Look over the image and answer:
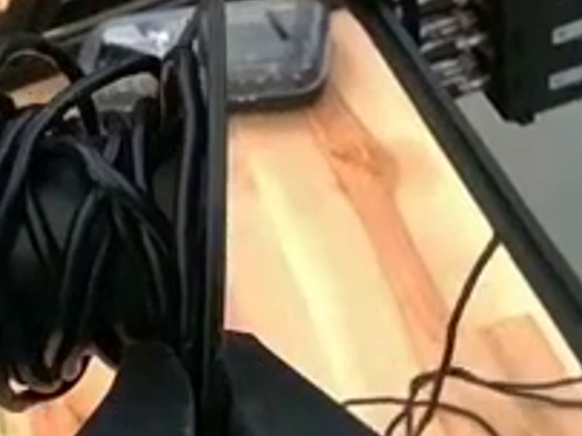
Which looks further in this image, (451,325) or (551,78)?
(551,78)

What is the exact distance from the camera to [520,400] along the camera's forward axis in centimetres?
41.5

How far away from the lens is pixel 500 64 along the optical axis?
73.5 centimetres

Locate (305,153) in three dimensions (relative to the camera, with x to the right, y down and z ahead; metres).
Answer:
(0.005, -0.036, 0.537)

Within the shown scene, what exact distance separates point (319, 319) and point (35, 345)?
351 millimetres

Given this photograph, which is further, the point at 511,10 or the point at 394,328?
the point at 511,10

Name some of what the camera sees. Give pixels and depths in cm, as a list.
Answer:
- dark spool (12, 233): 11.0 cm

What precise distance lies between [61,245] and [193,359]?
0.92 inches

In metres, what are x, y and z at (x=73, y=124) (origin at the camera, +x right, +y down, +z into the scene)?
(-0.029, -0.012, 0.120)

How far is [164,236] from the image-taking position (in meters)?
0.11

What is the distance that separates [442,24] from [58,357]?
633mm

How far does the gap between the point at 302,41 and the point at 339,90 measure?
0.120 feet

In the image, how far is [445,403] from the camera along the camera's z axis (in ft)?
1.38

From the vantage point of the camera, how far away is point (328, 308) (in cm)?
46.3

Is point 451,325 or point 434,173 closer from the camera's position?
point 451,325

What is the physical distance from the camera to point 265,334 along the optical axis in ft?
1.50

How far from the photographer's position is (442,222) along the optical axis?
0.49 m

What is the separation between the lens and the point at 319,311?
1.517 feet
